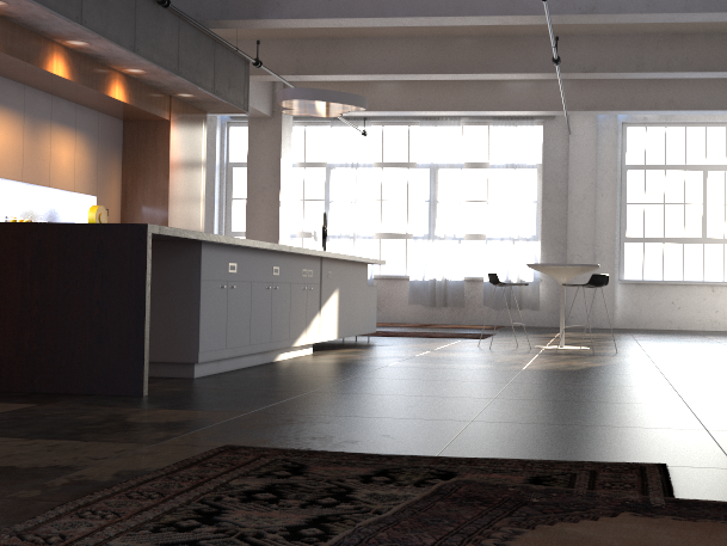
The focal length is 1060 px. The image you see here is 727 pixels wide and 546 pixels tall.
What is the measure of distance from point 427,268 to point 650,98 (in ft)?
17.4

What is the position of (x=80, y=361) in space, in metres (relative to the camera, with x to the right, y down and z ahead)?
(-1.58, 0.50, 6.09)

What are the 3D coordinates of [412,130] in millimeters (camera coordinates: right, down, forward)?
(919, -2658, 19785)

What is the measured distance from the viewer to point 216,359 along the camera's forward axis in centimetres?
745

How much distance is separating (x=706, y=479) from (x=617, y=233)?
15912 millimetres

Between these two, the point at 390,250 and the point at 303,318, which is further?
the point at 390,250

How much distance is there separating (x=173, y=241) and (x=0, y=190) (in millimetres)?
3658

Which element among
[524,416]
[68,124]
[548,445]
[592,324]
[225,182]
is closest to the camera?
[548,445]

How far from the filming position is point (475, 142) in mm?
19508

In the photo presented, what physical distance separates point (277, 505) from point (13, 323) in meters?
3.70

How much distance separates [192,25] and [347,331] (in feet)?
11.7

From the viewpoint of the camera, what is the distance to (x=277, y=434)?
14.8 feet

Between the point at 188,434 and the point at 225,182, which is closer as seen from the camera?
the point at 188,434

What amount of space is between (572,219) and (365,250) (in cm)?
385

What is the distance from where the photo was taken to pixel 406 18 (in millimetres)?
11113

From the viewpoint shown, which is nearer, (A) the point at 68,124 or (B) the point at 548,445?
(B) the point at 548,445

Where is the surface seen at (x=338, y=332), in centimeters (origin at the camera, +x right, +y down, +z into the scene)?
(-25, 61, 1082)

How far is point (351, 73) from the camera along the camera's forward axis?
1416 centimetres

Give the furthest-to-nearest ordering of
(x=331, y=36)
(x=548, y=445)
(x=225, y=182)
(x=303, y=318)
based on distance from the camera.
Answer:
(x=225, y=182) → (x=331, y=36) → (x=303, y=318) → (x=548, y=445)

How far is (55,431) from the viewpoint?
452 centimetres

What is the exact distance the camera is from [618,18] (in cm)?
1075

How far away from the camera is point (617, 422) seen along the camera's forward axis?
16.6 ft

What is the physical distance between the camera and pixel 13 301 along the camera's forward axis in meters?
6.18
